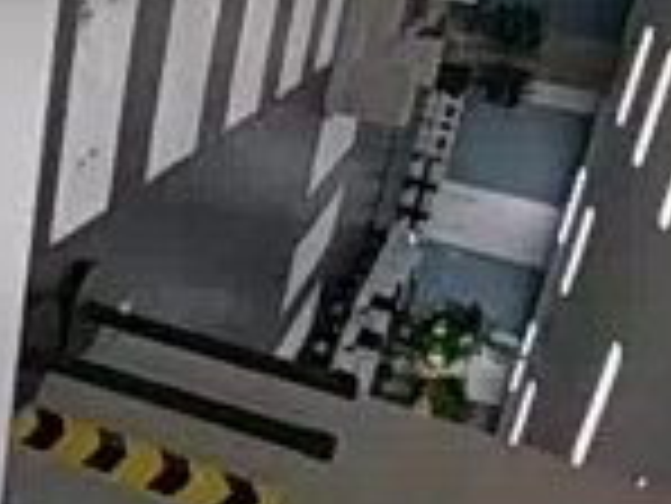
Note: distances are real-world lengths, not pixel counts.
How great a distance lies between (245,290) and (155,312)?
1.80 meters

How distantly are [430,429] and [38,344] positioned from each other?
127.5cm

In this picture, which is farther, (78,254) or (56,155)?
(78,254)

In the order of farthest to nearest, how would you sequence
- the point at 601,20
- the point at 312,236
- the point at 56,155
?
the point at 601,20 → the point at 312,236 → the point at 56,155

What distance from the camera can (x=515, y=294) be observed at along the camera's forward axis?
15.76 meters

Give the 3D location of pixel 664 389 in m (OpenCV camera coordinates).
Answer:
(2.188, 0.940, 7.295)

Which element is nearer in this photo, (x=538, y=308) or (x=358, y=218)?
(x=358, y=218)

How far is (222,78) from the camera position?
3897mm

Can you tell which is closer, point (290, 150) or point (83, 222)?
point (83, 222)

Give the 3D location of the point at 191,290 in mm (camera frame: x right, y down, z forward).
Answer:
(-669, 175, 4454)

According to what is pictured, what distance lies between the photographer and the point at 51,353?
2.62 metres

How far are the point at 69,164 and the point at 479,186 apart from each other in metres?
13.39

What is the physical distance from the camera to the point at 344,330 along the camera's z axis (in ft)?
33.56

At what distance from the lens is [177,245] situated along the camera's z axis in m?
4.00

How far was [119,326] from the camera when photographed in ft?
9.80

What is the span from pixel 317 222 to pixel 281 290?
936 mm

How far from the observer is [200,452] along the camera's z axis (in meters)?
2.76

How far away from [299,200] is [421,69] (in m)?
2.07

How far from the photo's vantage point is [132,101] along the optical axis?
9.747 ft

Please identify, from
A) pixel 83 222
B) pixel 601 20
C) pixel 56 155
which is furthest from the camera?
pixel 601 20

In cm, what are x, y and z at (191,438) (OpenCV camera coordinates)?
(-42.0, 53.8, 279.9)

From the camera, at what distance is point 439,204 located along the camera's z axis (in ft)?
51.91

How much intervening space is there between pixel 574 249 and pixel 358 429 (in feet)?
34.68
